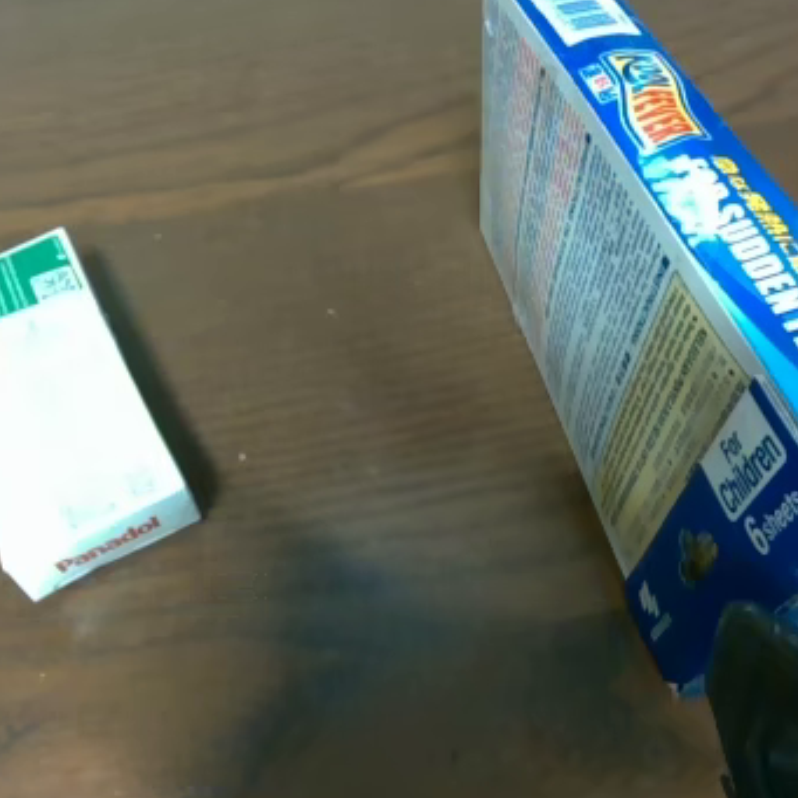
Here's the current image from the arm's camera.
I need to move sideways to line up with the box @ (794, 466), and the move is 6.8 cm right.
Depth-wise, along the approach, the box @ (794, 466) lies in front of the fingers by 2.5 cm.
